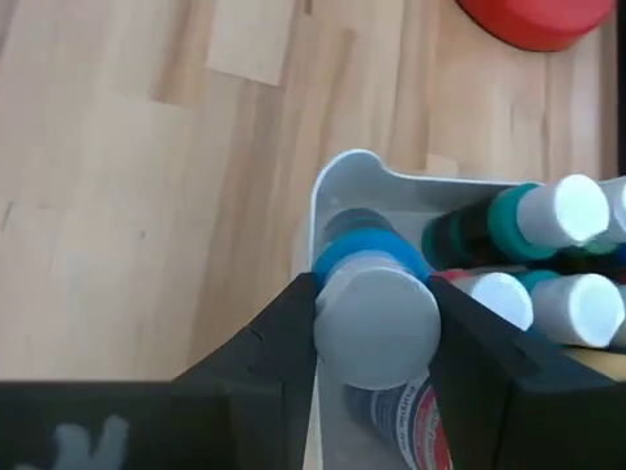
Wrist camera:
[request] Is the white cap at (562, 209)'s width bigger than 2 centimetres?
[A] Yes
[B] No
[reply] A
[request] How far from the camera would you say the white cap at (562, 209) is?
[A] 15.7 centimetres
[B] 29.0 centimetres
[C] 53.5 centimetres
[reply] A
